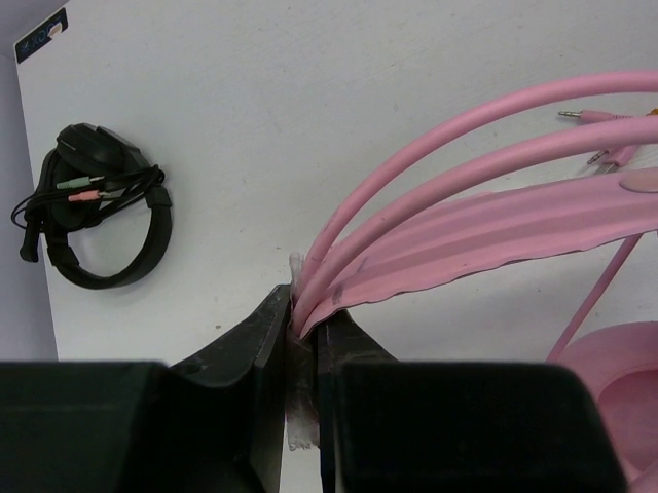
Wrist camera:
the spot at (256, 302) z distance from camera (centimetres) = 40.4
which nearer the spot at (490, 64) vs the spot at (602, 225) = spot at (602, 225)
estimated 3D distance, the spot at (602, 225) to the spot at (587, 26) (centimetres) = 30.5
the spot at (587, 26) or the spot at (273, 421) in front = spot at (273, 421)
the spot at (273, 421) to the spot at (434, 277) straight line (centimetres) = 5.2
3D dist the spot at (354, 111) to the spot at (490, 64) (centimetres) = 12.2
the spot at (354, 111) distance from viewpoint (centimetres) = 37.9
